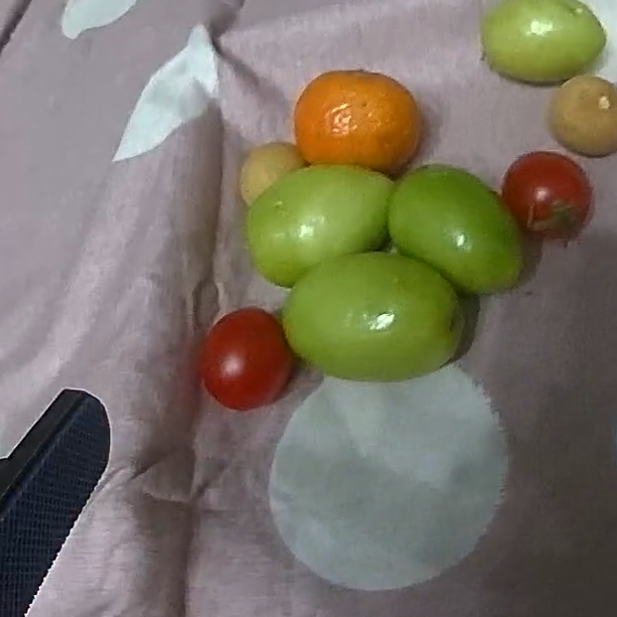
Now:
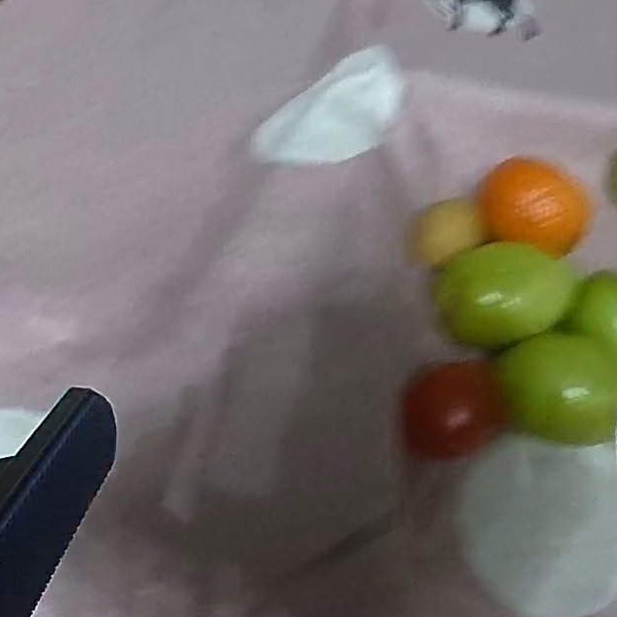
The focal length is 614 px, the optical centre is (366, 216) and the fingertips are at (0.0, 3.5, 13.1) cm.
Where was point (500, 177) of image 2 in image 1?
[305, 101]
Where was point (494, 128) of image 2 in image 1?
[335, 51]
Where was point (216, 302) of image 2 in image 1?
[74, 300]
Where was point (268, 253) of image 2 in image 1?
[106, 246]
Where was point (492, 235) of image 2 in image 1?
[304, 163]
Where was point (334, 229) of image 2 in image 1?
[150, 208]
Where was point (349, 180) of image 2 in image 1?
[160, 160]
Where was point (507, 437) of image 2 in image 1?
[303, 378]
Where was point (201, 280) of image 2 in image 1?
[67, 284]
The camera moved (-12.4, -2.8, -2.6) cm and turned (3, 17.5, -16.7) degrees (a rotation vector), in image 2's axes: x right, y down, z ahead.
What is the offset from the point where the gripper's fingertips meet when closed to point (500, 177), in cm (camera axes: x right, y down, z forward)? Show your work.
In image 1: (305, 101)
Lens distortion: small
With the camera's turn undone = (305, 101) rotated by (-3, -17.5, 16.7) degrees = (142, 85)
Disparity in x = 142 - 500 = -358 px
Pixels from centre = 142 - 366 = -224 px
Depth = (focal length · move right - pixels from centre · move ahead) / disparity = (614 · (-12.4) - (-224) · (-2.6)) / (-358) = (-7613.6 - 582.4) / (-358) = -8196 / (-358) = 22.9 cm
Right of the camera = (x - centre x) · depth / focal length = (500 - 366) · 22.9 / 614 = 5.0 cm
Down from the camera = (y - centre y) · depth / focal length = (177 - 216) · 22.9 / 614 = -1.5 cm
From the fingertips = (right, down, depth) - fingertips = (5.0, -1.5, 22.9) - (0.0, 3.5, 13.1) = (5.0, -5.0, 9.8) cm
Would closing now pinch that exact spot? no
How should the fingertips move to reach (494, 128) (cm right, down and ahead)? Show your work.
In image 1: (335, 51)
Lens distortion: small
With the camera's turn undone = (335, 51) rotated by (-3, -17.5, 16.7) degrees = (190, 47)
Disparity in x = 190 - 494 = -304 px
Pixels from centre = 190 - 366 = -176 px
Depth = (focal length · move right - pixels from centre · move ahead) / disparity = (614 · (-12.4) - (-176) · (-2.6)) / (-304) = (-7613.6 - 457.6) / (-304) = -8071.2 / (-304) = 26.6 cm
Right of the camera ≈ 5.7 cm
Down from the camera ≈ -3.9 cm
From the fingertips = (right, down, depth) - fingertips = (5.7, -3.9, 26.6) - (0.0, 3.5, 13.1) = (5.7, -7.4, 13.5) cm
Would closing now pinch that exact spot? no
